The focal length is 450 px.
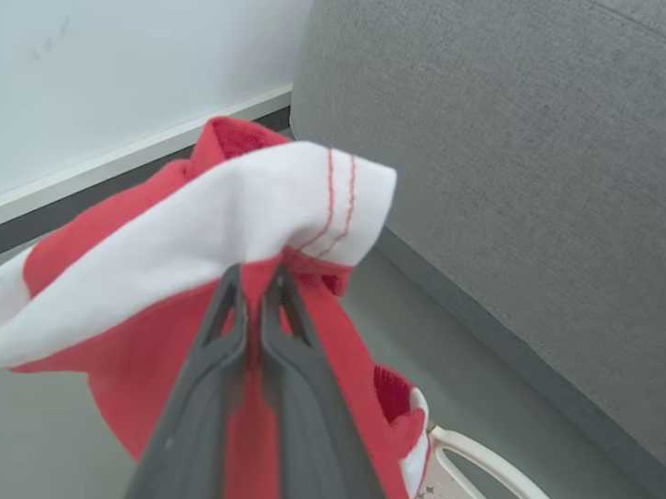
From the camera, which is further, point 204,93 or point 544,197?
point 204,93

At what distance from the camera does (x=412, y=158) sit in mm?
371

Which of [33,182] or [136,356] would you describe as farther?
[33,182]

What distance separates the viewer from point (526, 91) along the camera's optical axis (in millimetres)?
304

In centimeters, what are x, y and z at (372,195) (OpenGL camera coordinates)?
(0.9, 1.2, -10.8)

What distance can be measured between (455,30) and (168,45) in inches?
10.67

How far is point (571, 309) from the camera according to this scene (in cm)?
33.6

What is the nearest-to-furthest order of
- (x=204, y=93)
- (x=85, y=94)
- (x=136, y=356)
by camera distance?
(x=136, y=356) < (x=85, y=94) < (x=204, y=93)

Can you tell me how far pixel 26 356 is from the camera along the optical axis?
0.115 m

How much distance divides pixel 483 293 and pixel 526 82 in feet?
0.525

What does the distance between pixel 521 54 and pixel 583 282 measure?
0.499 feet

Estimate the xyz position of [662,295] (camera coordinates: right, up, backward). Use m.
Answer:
(0.193, -0.028, -0.293)

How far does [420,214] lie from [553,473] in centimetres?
27.0

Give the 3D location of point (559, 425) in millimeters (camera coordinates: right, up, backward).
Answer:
(215, -169, -460)

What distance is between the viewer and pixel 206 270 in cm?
11.0

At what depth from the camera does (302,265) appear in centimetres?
11.5

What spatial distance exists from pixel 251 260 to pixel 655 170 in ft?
0.866

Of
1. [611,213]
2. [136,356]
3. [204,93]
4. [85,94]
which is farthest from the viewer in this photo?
[204,93]

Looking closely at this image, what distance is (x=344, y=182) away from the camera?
0.344 ft

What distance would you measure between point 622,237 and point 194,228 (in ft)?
0.916

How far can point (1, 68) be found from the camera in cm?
32.3

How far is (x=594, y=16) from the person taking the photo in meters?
0.283
